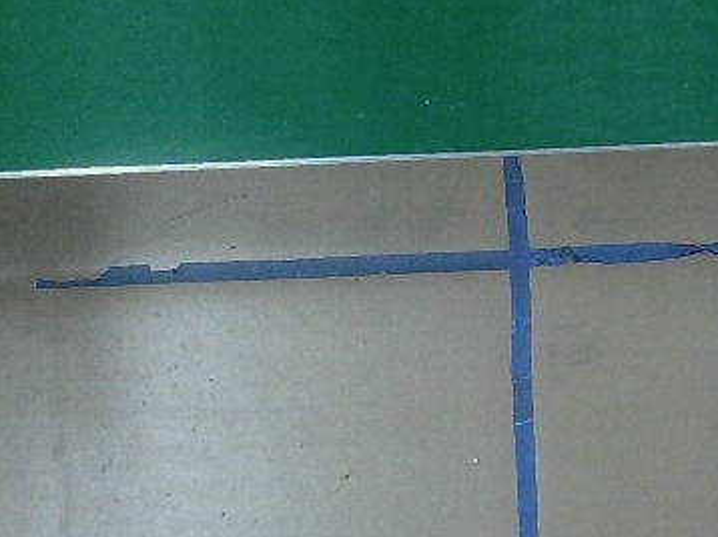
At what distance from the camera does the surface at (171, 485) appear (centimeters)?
about 50.4 cm
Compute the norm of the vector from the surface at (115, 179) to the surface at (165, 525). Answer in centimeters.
about 18.5 cm
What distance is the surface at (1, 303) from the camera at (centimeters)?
about 50.9 cm
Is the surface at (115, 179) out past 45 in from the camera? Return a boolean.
false
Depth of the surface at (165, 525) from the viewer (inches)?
about 19.9 in
